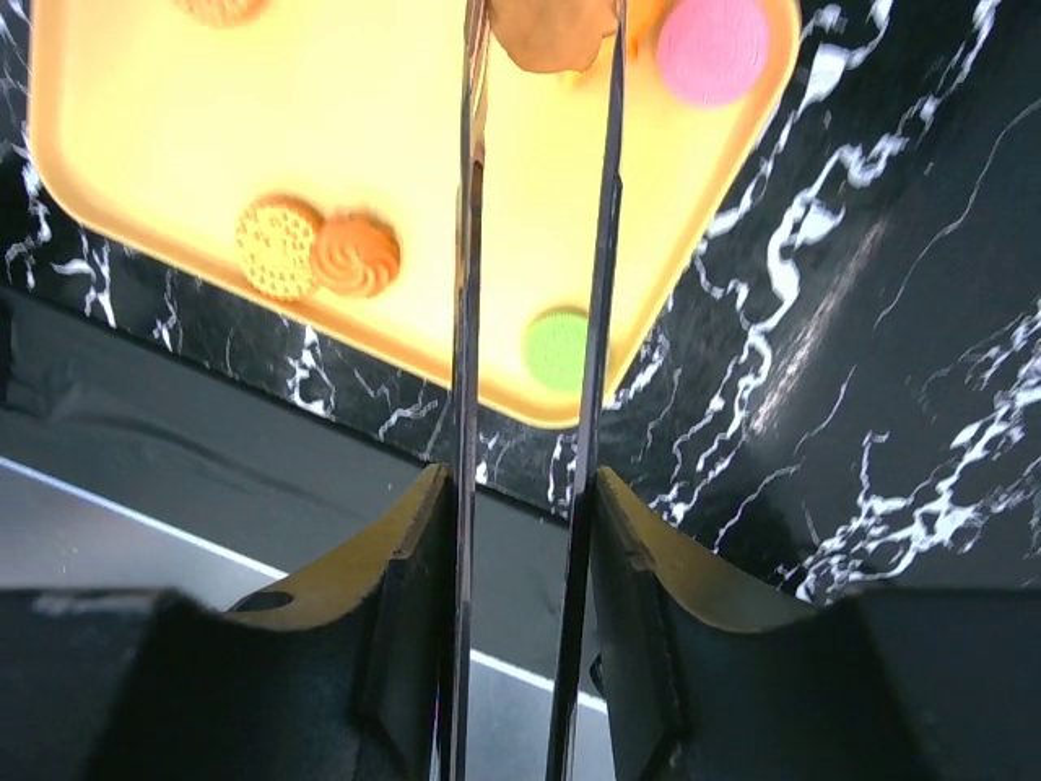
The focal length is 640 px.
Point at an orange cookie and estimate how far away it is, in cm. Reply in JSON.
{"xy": [277, 228], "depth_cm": 30.3}
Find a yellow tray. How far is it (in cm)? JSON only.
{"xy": [168, 121], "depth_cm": 29.9}
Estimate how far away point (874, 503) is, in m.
0.345
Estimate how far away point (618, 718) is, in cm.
9.6
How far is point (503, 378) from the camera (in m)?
0.336
